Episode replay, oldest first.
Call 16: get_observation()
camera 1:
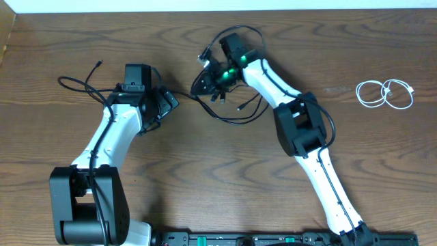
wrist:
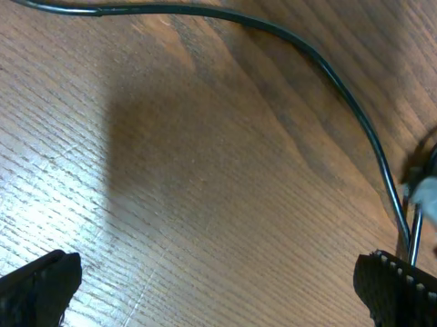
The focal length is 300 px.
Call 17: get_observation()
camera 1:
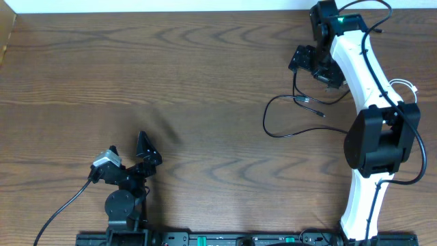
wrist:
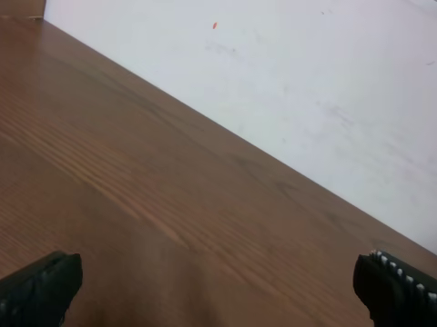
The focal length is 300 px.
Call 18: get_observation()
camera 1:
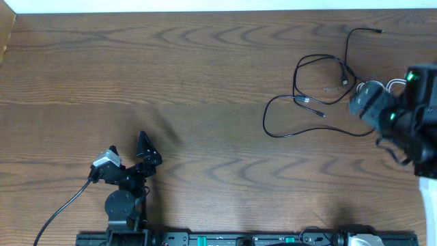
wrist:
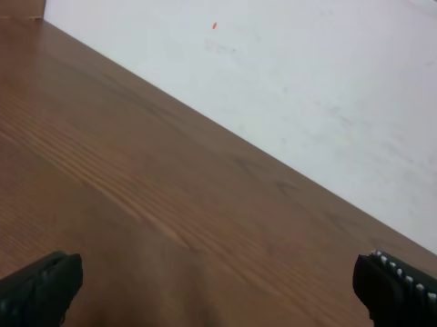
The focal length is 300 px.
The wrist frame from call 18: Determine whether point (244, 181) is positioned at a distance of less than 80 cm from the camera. Yep
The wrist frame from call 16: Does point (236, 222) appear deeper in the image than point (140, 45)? Yep
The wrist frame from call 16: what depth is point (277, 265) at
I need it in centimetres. 17.2
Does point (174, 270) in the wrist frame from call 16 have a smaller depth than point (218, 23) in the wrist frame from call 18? Yep
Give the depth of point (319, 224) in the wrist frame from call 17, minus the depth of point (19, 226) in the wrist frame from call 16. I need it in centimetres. 36.3
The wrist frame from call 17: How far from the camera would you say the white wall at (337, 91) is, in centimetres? 55.1
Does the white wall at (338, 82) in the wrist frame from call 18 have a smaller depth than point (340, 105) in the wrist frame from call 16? Nope
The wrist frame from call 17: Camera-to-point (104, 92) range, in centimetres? 52.2
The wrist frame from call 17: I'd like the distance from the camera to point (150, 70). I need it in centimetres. 63.3
